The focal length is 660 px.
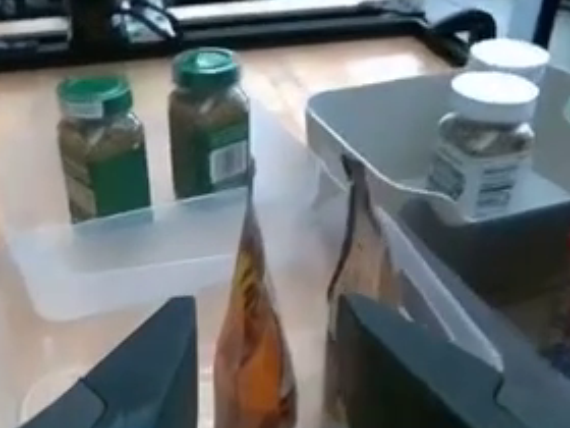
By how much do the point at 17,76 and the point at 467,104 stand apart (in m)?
0.515

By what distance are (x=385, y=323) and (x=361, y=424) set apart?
1.5 cm

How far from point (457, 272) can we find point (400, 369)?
0.322m

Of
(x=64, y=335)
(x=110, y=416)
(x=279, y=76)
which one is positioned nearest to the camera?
(x=110, y=416)

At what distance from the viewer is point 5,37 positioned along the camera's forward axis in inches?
29.87

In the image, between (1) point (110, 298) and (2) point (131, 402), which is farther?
(1) point (110, 298)

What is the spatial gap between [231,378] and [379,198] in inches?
5.42

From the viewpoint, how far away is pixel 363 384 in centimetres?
9.4

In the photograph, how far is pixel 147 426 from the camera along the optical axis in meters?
0.063

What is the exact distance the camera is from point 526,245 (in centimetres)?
40.5

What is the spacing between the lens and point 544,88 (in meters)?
0.516

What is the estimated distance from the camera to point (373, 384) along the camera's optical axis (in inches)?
3.53

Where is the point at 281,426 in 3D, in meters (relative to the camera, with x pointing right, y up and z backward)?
(-0.002, -0.089, -0.278)

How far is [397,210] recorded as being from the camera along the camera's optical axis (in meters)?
0.362

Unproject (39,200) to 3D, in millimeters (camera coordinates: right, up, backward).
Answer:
(-188, 10, -486)

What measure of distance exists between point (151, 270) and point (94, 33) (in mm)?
413

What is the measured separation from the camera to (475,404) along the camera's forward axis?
72mm

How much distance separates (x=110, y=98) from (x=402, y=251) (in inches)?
7.38

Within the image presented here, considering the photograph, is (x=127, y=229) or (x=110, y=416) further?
(x=127, y=229)

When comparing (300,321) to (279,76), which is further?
(279,76)

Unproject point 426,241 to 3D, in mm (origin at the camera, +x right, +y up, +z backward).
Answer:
(76, -15, -376)

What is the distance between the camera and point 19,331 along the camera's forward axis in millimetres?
357

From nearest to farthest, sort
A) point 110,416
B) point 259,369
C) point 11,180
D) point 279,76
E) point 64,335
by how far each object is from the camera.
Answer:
point 110,416 → point 259,369 → point 64,335 → point 11,180 → point 279,76
